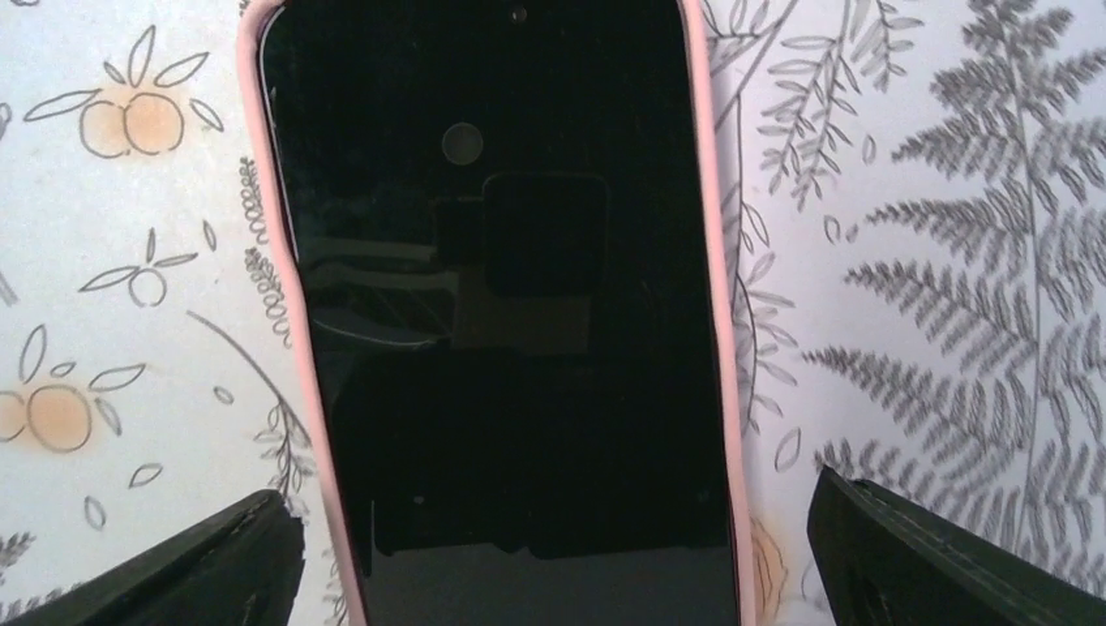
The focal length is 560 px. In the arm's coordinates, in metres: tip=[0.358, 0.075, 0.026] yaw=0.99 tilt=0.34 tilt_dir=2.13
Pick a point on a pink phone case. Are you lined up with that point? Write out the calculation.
Pink phone case: pixel (254, 114)
Spot straight below the gripper: (556, 479)
Error right in the picture ~ -0.051 m
Error up in the picture ~ 0.068 m
Picture right, in the arm's axes = (cos(yaw), sin(yaw)) = (cos(0.99), sin(0.99)) = (0.549, 0.836)
Picture up, in the arm's axes = (-sin(yaw), cos(yaw)) = (-0.836, 0.549)
Move = error right * picture right + error up * picture up = -0.051 * (0.549, 0.836) + 0.068 * (-0.836, 0.549) = (-0.085, -0.005) m
Target = tip + move = (0.358, 0.075) + (-0.085, -0.005) = (0.273, 0.070) m
Length of the move = sqrt((-0.085)**2 + (-0.005)**2) = 0.085 m
Lined up (within 0.02 m)? 0.085 >= 0.02, so no
